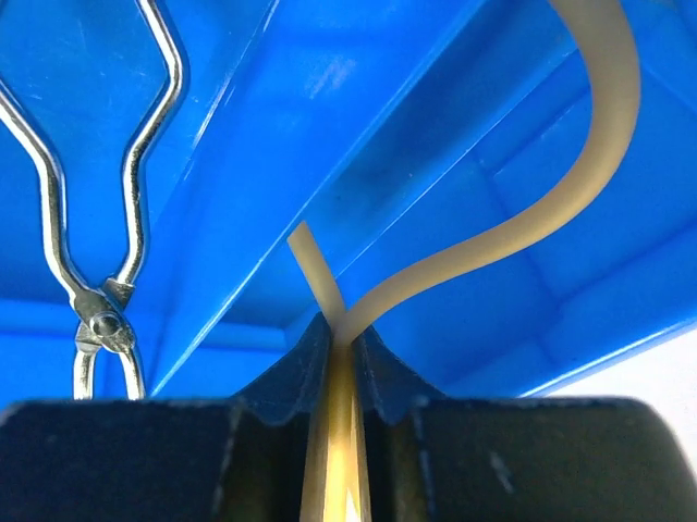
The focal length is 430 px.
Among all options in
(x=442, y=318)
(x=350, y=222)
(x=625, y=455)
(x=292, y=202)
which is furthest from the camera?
(x=350, y=222)

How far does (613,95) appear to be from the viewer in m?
0.091

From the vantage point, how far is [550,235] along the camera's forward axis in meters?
0.116

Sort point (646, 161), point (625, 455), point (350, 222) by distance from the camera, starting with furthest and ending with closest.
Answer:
point (350, 222) → point (646, 161) → point (625, 455)

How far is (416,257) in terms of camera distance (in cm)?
15.5

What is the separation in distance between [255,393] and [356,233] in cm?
10.0

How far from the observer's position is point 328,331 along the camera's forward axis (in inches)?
4.78

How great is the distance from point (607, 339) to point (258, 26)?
0.372 ft

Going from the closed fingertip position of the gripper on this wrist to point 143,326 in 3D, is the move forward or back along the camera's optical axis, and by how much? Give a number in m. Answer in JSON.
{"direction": "back", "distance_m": 0.038}

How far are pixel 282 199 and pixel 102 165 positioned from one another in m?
0.074

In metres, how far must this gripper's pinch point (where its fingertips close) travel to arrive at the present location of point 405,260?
0.034

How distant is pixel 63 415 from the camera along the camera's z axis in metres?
0.033

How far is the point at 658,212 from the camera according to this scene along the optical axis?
9.6cm

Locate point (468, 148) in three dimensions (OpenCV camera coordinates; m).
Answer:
(0.040, -0.037, 0.140)

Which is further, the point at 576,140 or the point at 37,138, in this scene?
the point at 576,140

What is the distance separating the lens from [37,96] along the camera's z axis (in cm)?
10.1

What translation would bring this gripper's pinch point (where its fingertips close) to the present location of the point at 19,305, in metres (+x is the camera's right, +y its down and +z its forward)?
(-0.118, -0.005, 0.006)

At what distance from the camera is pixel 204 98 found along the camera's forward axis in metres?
0.112

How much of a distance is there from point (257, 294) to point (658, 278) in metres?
0.148

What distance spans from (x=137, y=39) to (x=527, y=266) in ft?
0.379

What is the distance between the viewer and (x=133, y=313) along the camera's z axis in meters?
0.112

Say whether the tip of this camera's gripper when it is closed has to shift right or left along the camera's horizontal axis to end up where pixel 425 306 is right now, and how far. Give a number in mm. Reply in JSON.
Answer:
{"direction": "right", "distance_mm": 29}

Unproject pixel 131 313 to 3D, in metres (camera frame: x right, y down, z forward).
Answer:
(-0.057, 0.014, 0.112)

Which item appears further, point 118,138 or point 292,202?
point 118,138

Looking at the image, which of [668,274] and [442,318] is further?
[442,318]

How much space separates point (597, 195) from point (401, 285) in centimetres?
5.5

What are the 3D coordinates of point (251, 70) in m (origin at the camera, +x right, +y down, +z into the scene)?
(-0.023, -0.046, 0.101)
